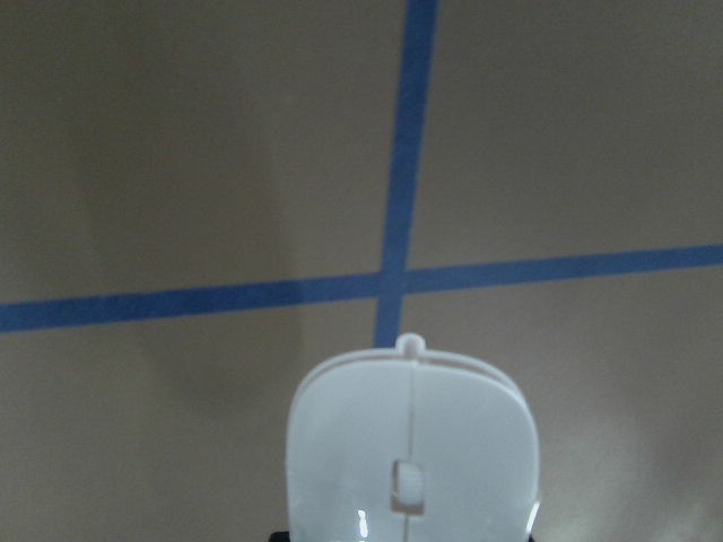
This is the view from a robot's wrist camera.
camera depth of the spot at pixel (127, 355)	7.7 in
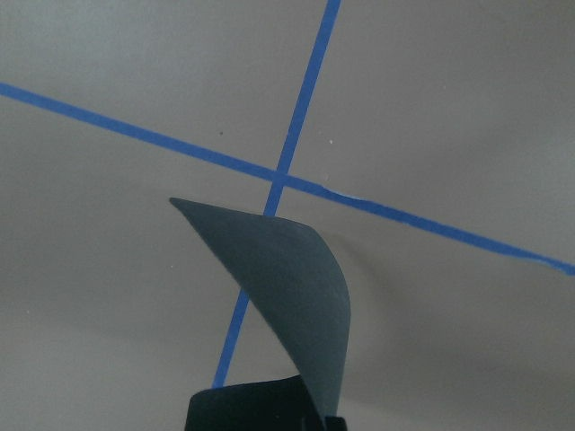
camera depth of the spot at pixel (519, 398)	14.5 in
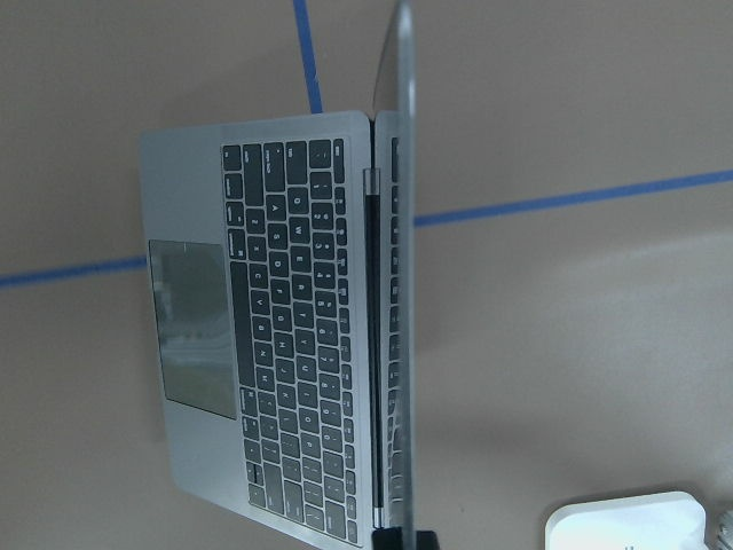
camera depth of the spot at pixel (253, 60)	17.0 in
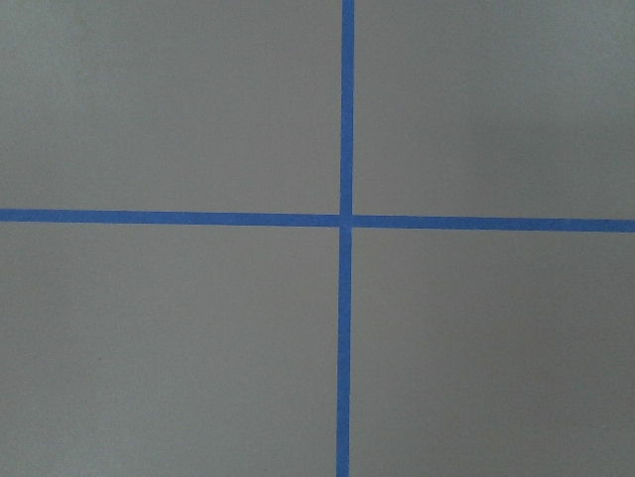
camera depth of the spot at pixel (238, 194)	14.1 in
